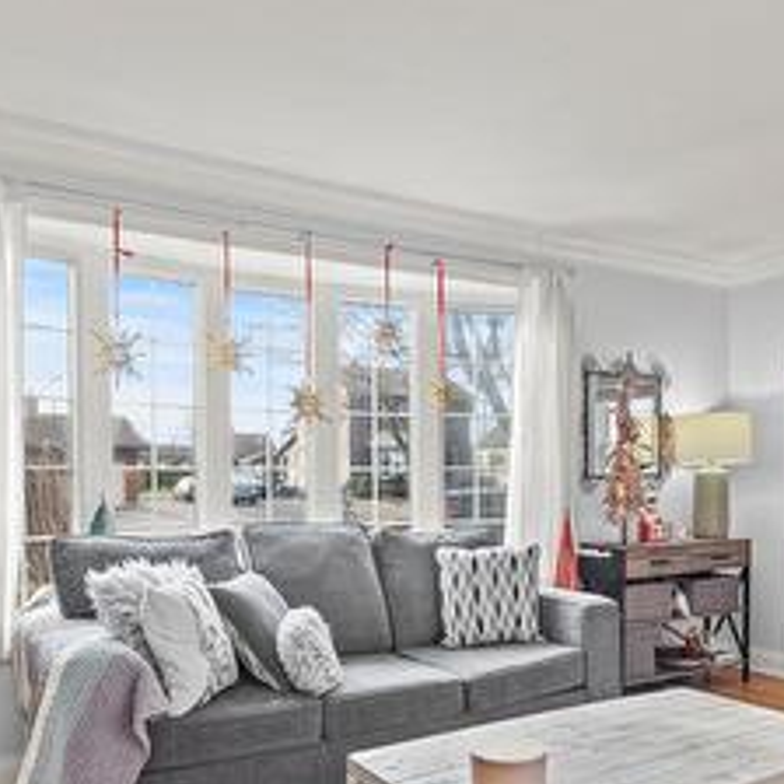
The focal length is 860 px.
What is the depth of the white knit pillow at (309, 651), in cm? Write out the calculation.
Endpoints: (292, 608), (321, 696)
Actual span ~ 30.0 cm
Span in pixels = sqrt((321 - 292)**2 + (696 - 608)**2) = 93 px
Distance from the camera = focal length * actual span / span in pixels = 860 * 30.0 / 93 = 277.4 cm
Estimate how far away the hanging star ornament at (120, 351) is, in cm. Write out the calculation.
Endpoints: (118, 324), (118, 380)
Actual span ~ 22.5 cm
Span in pixels = 380 - 324 = 56 px
Distance from the camera = focal length * actual span / span in pixels = 860 * 22.5 / 56 = 345.5 cm
